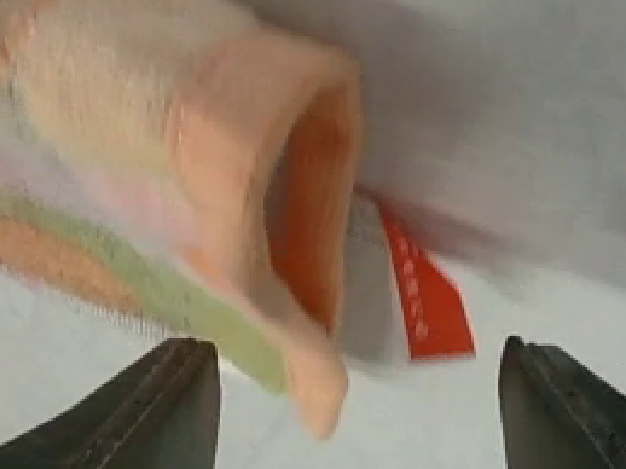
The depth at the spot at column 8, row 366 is 344 mm.
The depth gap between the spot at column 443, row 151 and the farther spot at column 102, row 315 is 111 mm.
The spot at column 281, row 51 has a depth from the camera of 144 mm.
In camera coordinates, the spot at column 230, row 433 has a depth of 298 mm.
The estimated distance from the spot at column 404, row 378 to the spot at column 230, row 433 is 93 mm.
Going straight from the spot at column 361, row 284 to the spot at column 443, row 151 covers 49 mm.
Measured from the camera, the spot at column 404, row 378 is 223 mm away.
